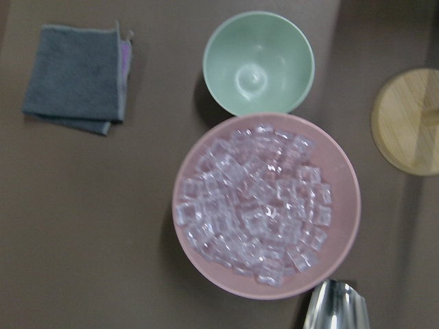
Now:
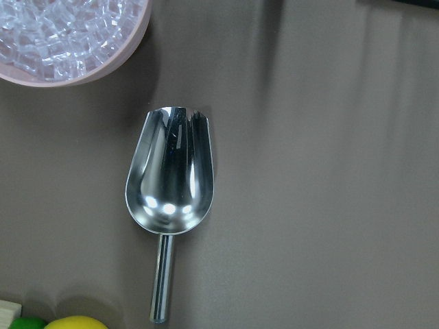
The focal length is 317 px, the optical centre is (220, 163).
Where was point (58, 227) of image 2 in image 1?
out of view
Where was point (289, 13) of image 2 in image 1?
[426, 204]
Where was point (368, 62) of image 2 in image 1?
out of view
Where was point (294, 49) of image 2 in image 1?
[430, 235]
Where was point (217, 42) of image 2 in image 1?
[365, 226]
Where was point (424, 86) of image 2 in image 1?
out of view
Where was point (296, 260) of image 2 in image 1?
out of view
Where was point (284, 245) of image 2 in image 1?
out of view
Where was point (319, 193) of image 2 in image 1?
out of view
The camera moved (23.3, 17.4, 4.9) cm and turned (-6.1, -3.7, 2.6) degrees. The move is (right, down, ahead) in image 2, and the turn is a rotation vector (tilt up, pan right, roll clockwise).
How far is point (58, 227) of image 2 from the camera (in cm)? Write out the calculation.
Match in image 1: out of view, so can't triangulate
Depth by eye ≈ 39.6 cm
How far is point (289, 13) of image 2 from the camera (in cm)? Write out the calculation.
Match in image 1: (426, 204)
Lens distortion: small
With the camera's turn undone = (426, 204) rotated by (6.1, 3.7, -2.6) degrees = (456, 161)
Disparity in x = 456 - 289 = 167 px
Pixels from centre = 456 - 220 = 236 px
Depth = (focal length × move right - pixels from centre × move ahead) / disparity = (317 × 23.3 - 236 × 4.9) / 167 = (7386.1 - 1156.4) / 167 = 6229.7 / 167 = 37.3 cm
